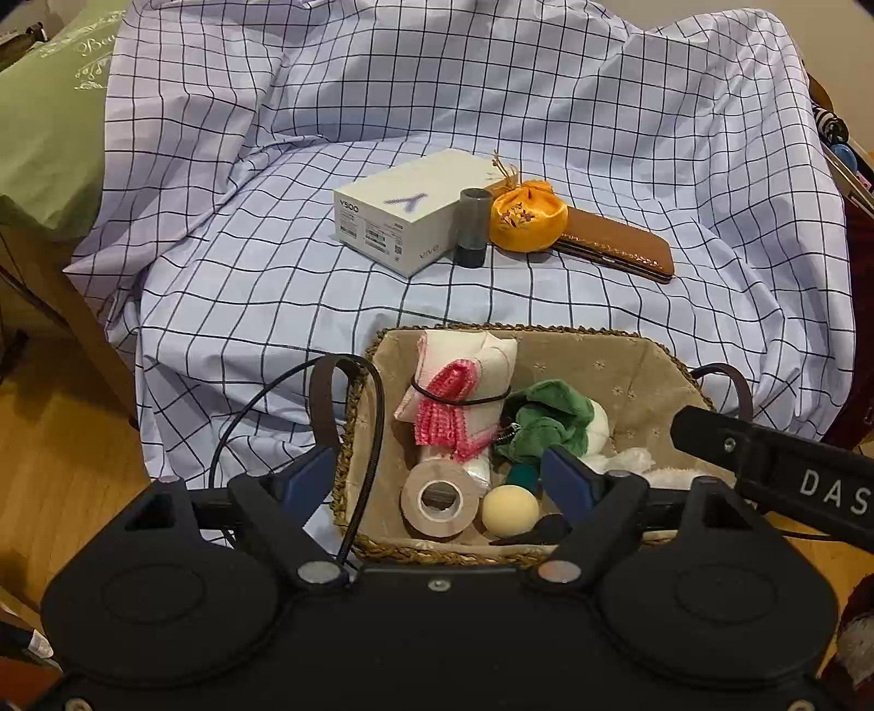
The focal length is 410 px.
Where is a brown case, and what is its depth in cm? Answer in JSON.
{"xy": [617, 245], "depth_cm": 39.3}
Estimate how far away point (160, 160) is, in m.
0.33
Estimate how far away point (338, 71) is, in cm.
46.0
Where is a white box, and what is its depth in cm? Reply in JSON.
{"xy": [393, 215], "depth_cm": 31.3}
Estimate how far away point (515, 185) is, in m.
0.41
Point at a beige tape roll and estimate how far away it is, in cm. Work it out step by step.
Location: (438, 495)
Endpoints: (406, 482), (475, 515)
Apparent span = sqrt((475 - 406)**2 + (515 - 482)**2) = 76 px
Physical span ~ 5.0 cm
Distance from the camera = focal length * physical span / apparent span = 410 * 5.0 / 76 = 27.0 cm
